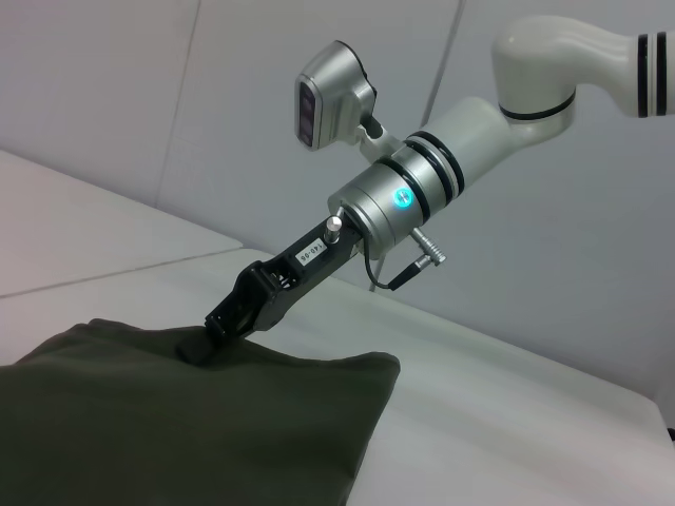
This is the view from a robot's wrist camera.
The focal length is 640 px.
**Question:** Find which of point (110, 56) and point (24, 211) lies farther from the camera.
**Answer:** Point (110, 56)

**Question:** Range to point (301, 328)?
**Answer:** 66.3 centimeters

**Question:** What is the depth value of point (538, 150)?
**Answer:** 78.9 centimeters

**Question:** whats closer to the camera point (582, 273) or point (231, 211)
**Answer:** Point (582, 273)

